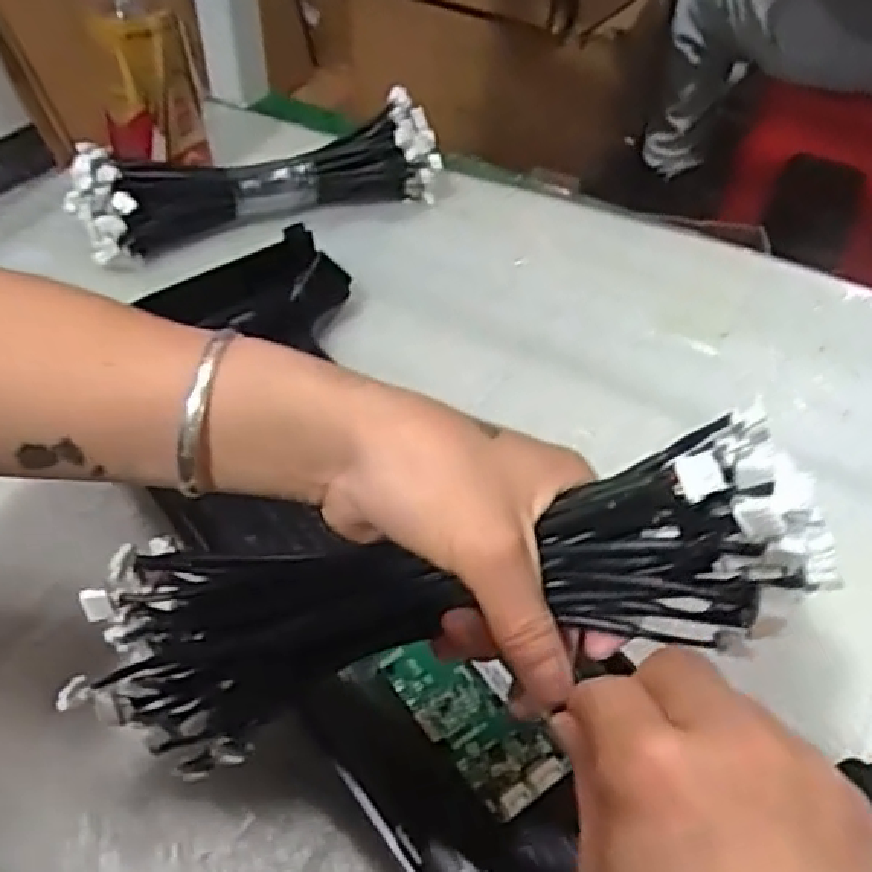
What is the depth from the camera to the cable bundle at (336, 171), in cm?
65.3
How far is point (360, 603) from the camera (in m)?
0.284
